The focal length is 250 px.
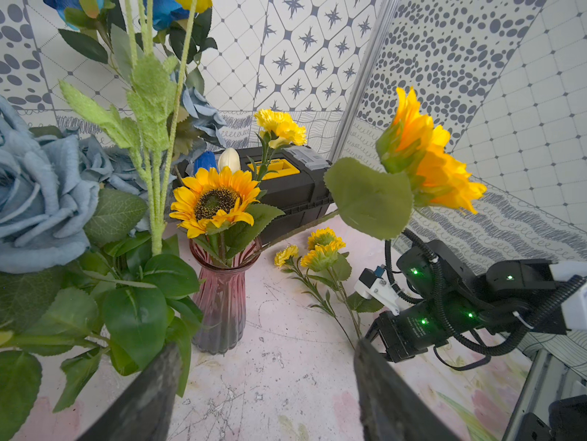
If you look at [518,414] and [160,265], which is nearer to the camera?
[160,265]

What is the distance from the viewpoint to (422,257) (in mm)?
376

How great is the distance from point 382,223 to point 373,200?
0.02 meters

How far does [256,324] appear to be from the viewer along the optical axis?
1.606ft

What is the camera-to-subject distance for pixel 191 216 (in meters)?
0.25

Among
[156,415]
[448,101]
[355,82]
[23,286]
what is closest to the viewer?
[156,415]

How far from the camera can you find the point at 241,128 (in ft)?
2.13

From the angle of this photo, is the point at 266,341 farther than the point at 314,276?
No

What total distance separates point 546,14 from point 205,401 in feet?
2.96

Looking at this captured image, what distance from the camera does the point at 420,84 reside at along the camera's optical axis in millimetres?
716

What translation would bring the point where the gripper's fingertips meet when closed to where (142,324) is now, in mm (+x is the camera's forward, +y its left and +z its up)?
(69, 97, -21)

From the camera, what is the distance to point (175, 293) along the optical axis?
203 mm

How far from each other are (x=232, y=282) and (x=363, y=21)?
2.511 ft

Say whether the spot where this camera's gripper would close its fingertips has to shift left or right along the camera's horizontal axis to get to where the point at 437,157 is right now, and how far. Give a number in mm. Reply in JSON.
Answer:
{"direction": "right", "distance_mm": 92}

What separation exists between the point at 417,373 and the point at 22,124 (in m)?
0.66

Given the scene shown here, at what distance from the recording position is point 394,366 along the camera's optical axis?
0.51 m

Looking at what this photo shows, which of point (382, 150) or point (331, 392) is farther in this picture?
point (331, 392)

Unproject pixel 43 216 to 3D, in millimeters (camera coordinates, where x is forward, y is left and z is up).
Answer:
(116, 132, 2)

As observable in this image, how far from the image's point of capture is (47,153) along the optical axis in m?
0.13

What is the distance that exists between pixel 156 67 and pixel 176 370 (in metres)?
0.16

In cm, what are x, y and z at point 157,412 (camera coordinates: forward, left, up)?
(7.6, 4.4, -5.8)

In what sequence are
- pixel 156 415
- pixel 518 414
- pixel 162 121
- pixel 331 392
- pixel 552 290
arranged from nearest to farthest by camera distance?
pixel 156 415, pixel 162 121, pixel 552 290, pixel 331 392, pixel 518 414

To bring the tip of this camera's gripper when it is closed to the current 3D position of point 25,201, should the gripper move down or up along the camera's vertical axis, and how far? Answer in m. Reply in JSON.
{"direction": "up", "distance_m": 0.057}

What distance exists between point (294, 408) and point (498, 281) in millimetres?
336

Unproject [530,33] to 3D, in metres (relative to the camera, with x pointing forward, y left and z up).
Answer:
(0.547, -0.476, 0.355)

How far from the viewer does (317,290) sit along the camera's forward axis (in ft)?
1.90

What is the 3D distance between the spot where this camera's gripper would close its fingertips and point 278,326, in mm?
432
